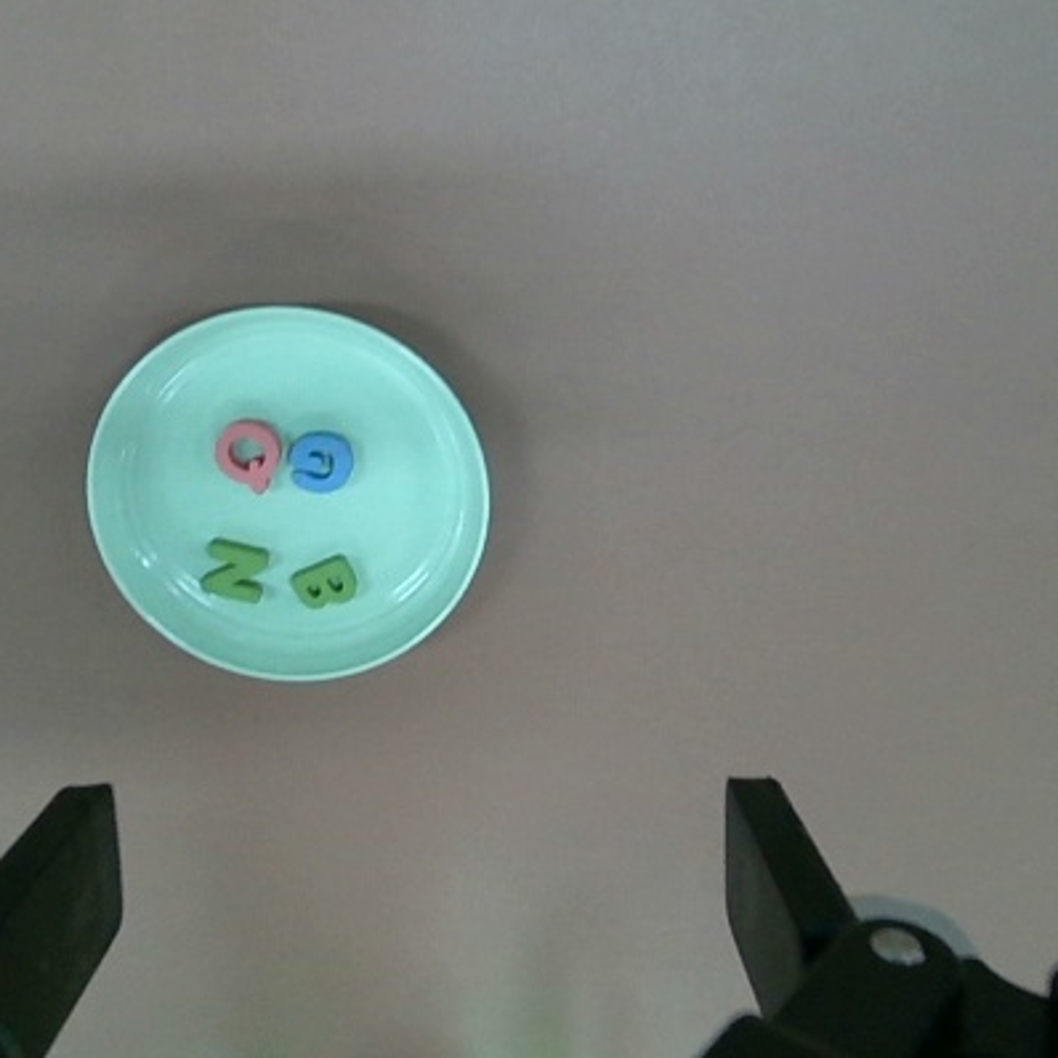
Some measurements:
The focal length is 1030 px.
the green plate span across ... 19.8 cm.
